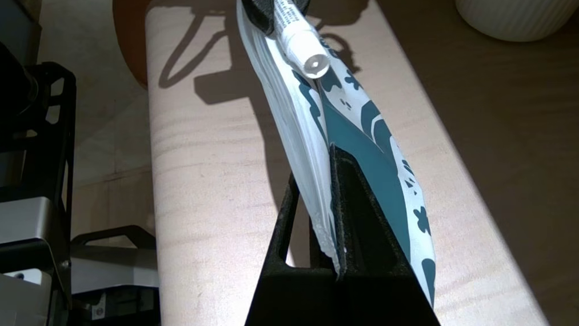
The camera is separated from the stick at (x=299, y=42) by 12 cm.
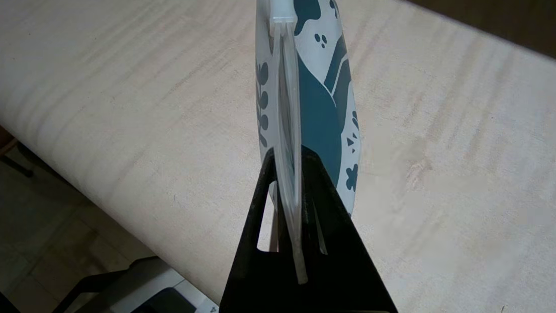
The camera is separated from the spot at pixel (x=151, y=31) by 22 cm.
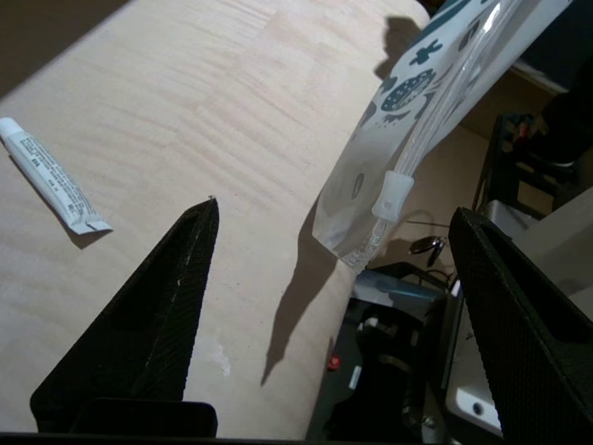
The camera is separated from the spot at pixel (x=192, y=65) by 26 cm.
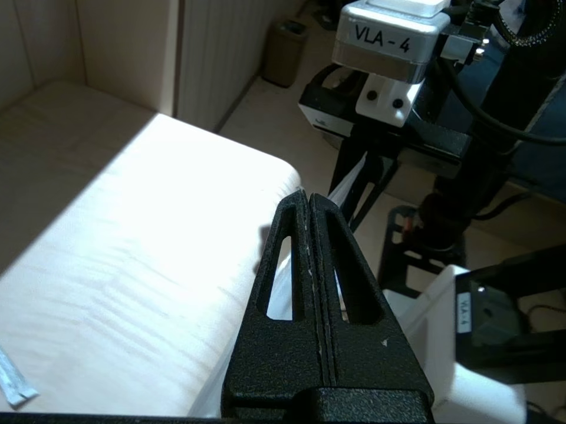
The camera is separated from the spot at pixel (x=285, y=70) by 205 cm.
